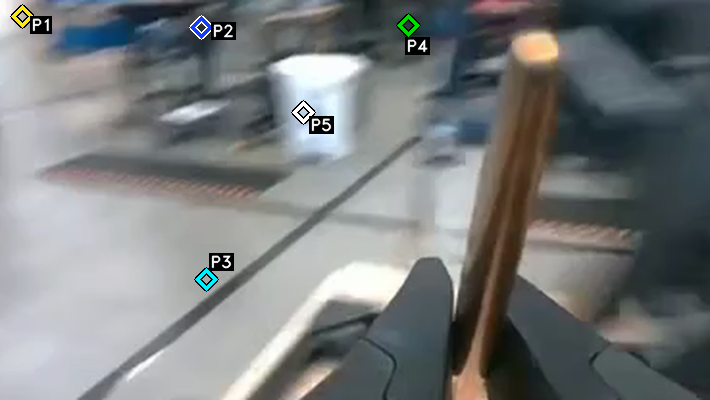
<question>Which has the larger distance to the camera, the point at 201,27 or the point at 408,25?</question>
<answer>The point at 408,25</answer>
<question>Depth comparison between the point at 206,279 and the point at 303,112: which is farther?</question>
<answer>The point at 303,112</answer>
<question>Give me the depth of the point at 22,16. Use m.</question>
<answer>Around 5.43 m</answer>
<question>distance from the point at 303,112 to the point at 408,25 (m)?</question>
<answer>Around 2.49 m</answer>
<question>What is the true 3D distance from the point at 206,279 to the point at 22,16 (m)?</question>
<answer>Around 4.08 m</answer>
